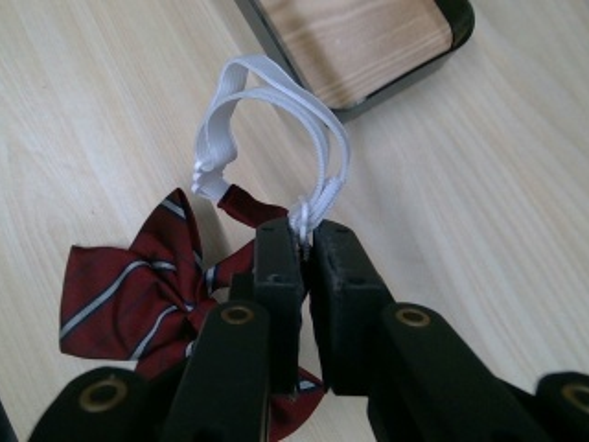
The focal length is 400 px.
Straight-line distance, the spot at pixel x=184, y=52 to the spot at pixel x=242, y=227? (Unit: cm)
The straight-line distance between the spot at pixel x=184, y=52 and the spot at pixel x=242, y=227 is 11.1 cm.
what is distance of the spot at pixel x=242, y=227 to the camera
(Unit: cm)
In this image, the depth of the spot at pixel x=242, y=227 is roughly 22.9 cm.
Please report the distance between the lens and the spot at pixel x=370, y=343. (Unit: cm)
The distance between the lens and the spot at pixel x=370, y=343 is 7.6 cm.
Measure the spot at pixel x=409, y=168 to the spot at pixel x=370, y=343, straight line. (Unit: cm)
Taking depth into account, the spot at pixel x=409, y=168 and the spot at pixel x=370, y=343 are 17.8 cm apart.
